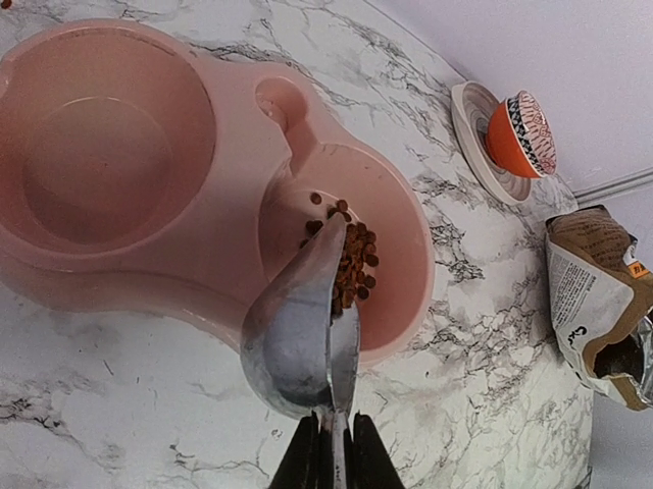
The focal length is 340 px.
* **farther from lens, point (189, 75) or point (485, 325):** point (485, 325)
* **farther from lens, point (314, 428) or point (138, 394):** point (138, 394)
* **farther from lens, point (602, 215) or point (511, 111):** point (602, 215)
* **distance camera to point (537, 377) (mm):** 408
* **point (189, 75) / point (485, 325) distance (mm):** 352
